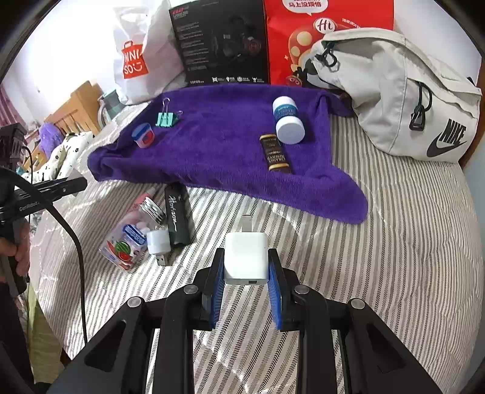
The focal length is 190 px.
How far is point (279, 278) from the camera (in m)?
0.087
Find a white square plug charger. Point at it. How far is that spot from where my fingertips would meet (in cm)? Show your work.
Where the fingertips would meet: at (247, 257), depth: about 12.9 cm
White square plug charger: at (246, 261), depth: about 10.4 cm
Ahead = object depth - fingertip depth = 10.4 - 12.9 = -2.5 cm
Right of the fingertips: about -0.1 cm
Down from the fingertips: about -0.5 cm
Straight-line distance = sqrt(ahead^2 + right^2 + down^2) = sqrt((-2.5)^2 + (-0.1)^2 + (-0.5)^2) = 2.6 cm
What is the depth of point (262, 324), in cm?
13.1
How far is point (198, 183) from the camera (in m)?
0.201
